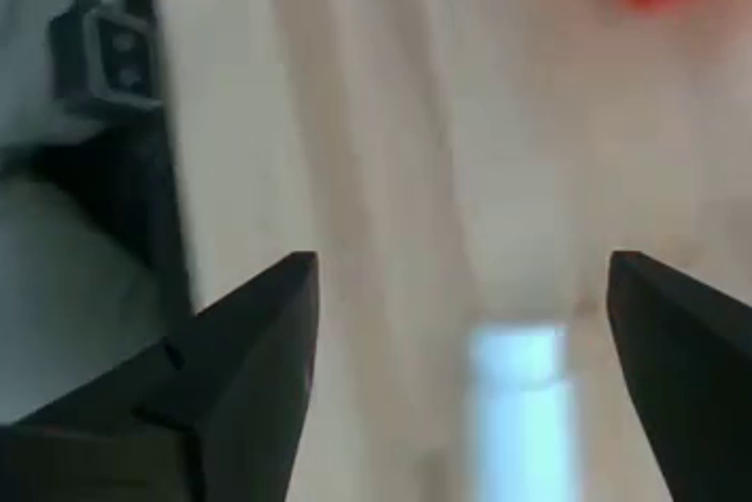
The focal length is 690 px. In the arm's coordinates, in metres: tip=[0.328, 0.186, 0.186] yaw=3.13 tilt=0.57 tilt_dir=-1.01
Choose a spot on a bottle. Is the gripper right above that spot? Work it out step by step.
Bottle: pixel (521, 420)
Where the gripper would land: (592, 264)
Gap right in the picture ≈ -0.024 m
Gap up in the picture ≈ -0.058 m
Picture right, in the arm's axes = (cos(yaw), sin(yaw)) = (cos(3.13), sin(3.13)) = (-1.000, 0.012)
Picture up, in the arm's axes = (-sin(yaw), cos(yaw)) = (-0.012, -1.000)
Move = gap right * picture right + gap up * picture up = -0.024 * (-1.000, 0.012) + (-0.058) * (-0.012, -1.000) = (0.025, 0.058) m
Target = tip + move = (0.328, 0.186) + (0.025, 0.058) = (0.353, 0.244) m
Length of the move = sqrt(0.025^2 + 0.058^2) = 0.063 m
Lined up (within 0.02 m)? 0.063 >= 0.02, so no
